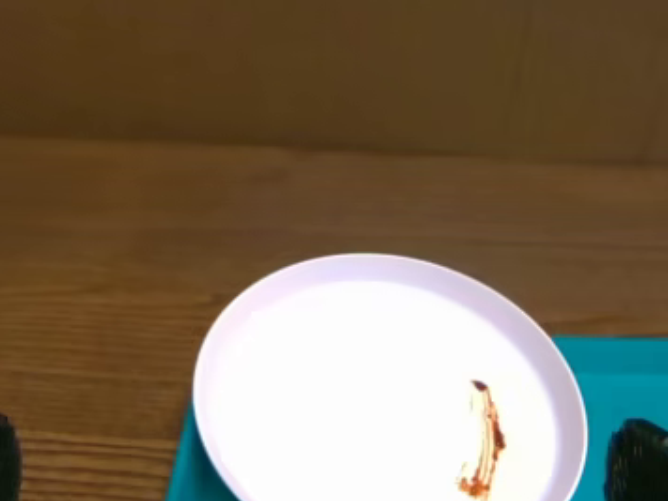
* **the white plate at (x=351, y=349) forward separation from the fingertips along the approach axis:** 20.3 centimetres
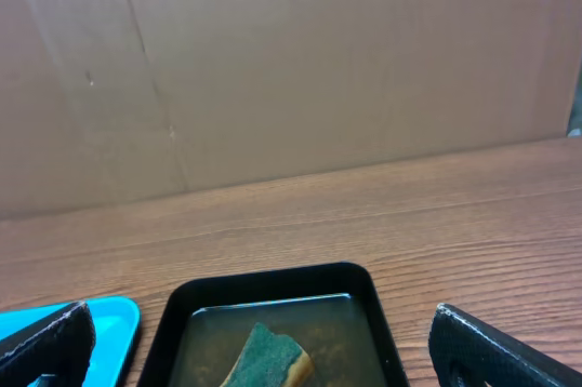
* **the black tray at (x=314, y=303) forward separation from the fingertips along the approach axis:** 19.6 centimetres
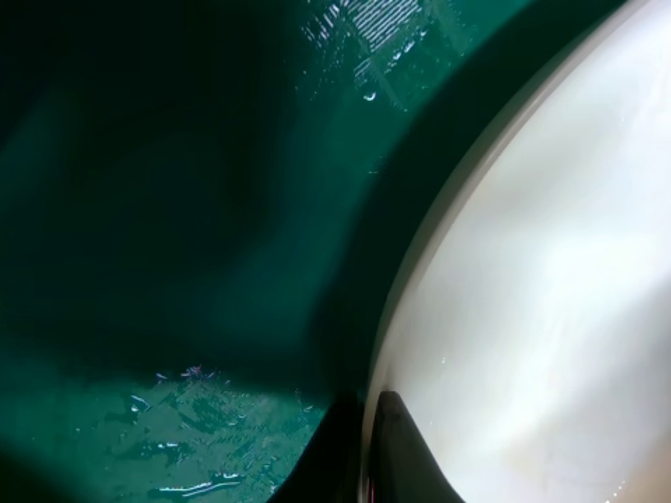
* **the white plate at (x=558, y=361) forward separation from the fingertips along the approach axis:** 1.6 centimetres
